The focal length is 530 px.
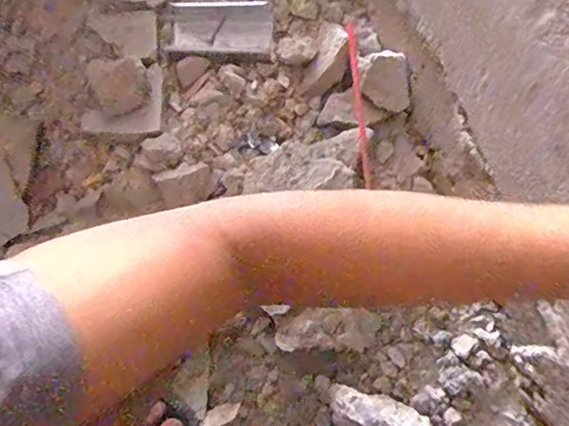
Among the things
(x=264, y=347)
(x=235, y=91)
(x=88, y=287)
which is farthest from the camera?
(x=235, y=91)

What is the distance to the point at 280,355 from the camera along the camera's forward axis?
2.127 ft

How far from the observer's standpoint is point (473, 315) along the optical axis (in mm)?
666

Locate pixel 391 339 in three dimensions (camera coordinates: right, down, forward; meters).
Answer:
(0.131, 0.155, 0.662)

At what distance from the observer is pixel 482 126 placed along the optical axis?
0.55 m

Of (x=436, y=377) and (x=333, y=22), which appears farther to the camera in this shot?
(x=333, y=22)

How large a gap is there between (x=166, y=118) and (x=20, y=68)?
9.25 inches

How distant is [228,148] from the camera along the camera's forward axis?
691mm

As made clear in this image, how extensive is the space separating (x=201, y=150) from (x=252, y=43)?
17.5cm

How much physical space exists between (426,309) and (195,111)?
1.287ft

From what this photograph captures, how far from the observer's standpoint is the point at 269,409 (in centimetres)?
63.9

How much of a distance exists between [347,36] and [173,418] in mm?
527

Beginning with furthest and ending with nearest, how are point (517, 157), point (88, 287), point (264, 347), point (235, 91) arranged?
point (235, 91)
point (264, 347)
point (517, 157)
point (88, 287)

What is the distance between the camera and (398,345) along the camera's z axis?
66.2 cm

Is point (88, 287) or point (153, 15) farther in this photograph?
point (153, 15)

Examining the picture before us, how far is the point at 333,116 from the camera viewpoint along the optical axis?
0.71 metres

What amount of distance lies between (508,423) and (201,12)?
0.67 metres

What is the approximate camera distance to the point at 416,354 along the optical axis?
662 millimetres

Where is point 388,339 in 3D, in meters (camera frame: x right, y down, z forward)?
(0.127, 0.155, 0.662)

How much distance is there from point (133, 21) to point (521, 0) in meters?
0.52

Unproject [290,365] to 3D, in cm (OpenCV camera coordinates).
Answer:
(0.7, 18.4, 64.8)

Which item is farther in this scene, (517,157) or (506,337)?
(506,337)

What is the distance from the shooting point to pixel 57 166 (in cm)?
69.9
